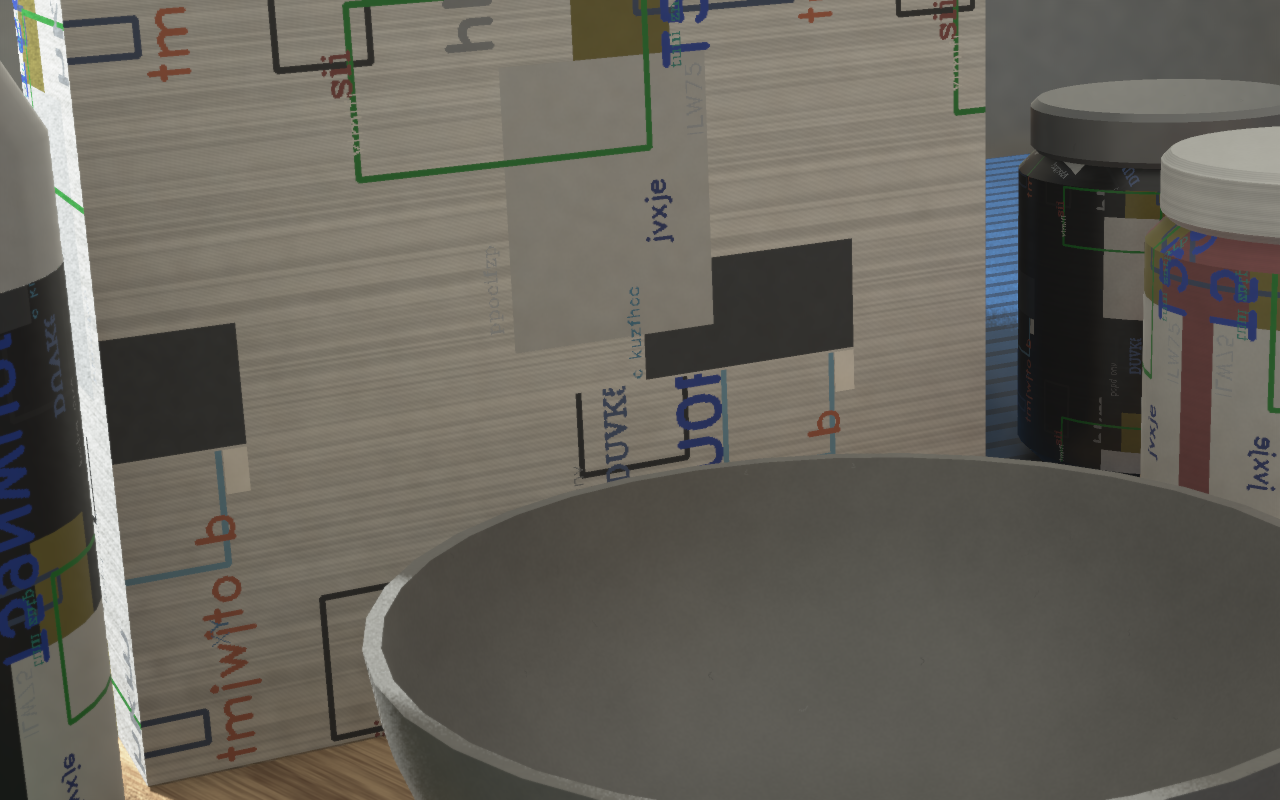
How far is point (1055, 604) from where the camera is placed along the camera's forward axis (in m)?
0.425

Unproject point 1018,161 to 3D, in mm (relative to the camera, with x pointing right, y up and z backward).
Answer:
(201, 127, -1157)

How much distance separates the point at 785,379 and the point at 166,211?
0.146 m

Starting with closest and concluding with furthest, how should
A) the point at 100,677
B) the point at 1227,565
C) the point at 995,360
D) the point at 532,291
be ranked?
1. the point at 100,677
2. the point at 1227,565
3. the point at 532,291
4. the point at 995,360

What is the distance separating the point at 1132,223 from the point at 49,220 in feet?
1.095

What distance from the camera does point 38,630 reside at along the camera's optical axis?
344 mm

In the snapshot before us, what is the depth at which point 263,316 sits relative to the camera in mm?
436

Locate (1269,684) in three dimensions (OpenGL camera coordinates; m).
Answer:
(0.111, -0.050, -0.383)

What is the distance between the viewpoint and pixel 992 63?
1182 mm

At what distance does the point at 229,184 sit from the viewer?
1.401ft

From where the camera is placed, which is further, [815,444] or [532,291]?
[815,444]

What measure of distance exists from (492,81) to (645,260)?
0.053 meters

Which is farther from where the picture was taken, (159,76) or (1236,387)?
(1236,387)

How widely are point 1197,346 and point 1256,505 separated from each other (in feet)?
0.118

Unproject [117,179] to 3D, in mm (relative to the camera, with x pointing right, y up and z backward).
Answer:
(-100, 42, -417)

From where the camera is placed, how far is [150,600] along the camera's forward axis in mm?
439

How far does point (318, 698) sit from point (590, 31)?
0.151 meters

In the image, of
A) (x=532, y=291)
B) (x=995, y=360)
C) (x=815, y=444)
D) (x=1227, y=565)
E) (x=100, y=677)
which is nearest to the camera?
(x=100, y=677)

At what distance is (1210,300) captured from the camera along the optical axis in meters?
0.461

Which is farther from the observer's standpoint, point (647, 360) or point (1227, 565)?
point (647, 360)

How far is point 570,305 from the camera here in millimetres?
464

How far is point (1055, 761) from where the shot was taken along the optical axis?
0.411 m

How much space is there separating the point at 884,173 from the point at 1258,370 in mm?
93
